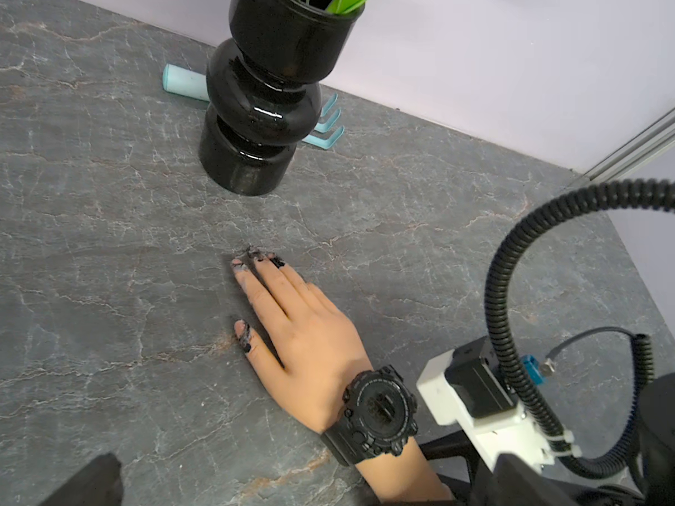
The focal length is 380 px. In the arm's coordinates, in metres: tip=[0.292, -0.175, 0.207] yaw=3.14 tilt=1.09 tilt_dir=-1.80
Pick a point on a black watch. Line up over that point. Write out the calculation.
Black watch: pixel (372, 431)
Going straight down, the gripper lands at: (182, 505)
Error right in the image ≈ 0.107 m
Error up in the image ≈ 0.038 m
Image right, in the arm's axes = (cos(yaw), sin(yaw)) = (cos(3.14), sin(3.14)) = (-1.000, 0.002)
Image up, in the arm's axes = (-sin(yaw), cos(yaw)) = (-0.002, -1.000)
Move = error right · image right + error up · image up = 0.107 · (-1.000, 0.002) + 0.038 · (-0.002, -1.000) = (-0.107, -0.038) m
New position = tip + move = (0.292, -0.175) + (-0.107, -0.038) = (0.185, -0.213) m
Length of the move = √((-0.107)² + (-0.038)²) = 0.114 m
Lined up to begin with (within 0.02 m)? 0.114 ≥ 0.02, so no
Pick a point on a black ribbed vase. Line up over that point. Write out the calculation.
Black ribbed vase: pixel (268, 66)
Going straight down, the gripper lands at: (182, 505)
Error right in the image ≈ 0.002 m
Error up in the image ≈ 0.254 m
Image right, in the arm's axes = (cos(yaw), sin(yaw)) = (cos(3.14), sin(3.14)) = (-1.000, 0.002)
Image up, in the arm's axes = (-sin(yaw), cos(yaw)) = (-0.002, -1.000)
Move = error right · image right + error up · image up = 0.002 · (-1.000, 0.002) + 0.254 · (-0.002, -1.000) = (-0.003, -0.254) m
New position = tip + move = (0.292, -0.175) + (-0.003, -0.254) = (0.289, -0.429) m
Length of the move = √((-0.003)² + (-0.254)²) = 0.254 m
Lined up to begin with (within 0.02 m)? 0.254 ≥ 0.02, so no
